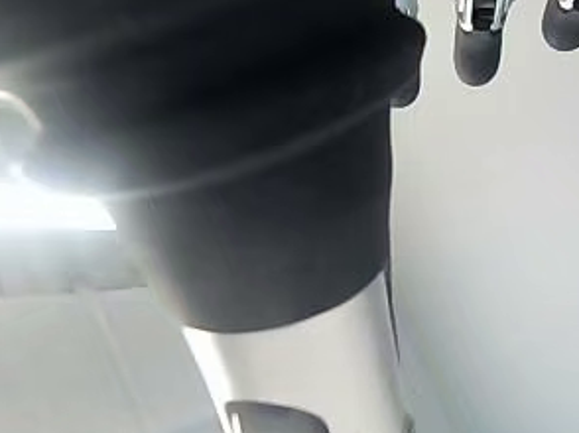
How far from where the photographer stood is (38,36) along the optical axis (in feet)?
0.303

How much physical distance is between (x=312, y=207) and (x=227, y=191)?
0.54 inches

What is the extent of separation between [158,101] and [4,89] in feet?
0.078

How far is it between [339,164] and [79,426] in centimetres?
211.4

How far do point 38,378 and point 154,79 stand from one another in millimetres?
2114

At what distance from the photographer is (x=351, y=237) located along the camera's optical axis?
4.06 inches

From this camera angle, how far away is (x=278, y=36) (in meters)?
0.094

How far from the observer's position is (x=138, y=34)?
0.090m

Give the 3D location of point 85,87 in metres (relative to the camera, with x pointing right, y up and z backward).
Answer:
(-0.030, 0.019, -0.096)

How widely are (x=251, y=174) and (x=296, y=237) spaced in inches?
0.52

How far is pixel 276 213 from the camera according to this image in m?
0.098

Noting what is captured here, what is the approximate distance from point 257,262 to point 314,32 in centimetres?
3.8

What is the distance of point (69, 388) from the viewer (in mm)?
2045

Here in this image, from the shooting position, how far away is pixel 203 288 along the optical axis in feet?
0.343

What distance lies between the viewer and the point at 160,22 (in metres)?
0.090

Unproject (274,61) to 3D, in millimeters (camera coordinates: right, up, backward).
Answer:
(-2, 23, -94)

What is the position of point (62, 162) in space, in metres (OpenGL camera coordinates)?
(-0.034, 0.008, -0.098)

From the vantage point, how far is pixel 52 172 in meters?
0.100
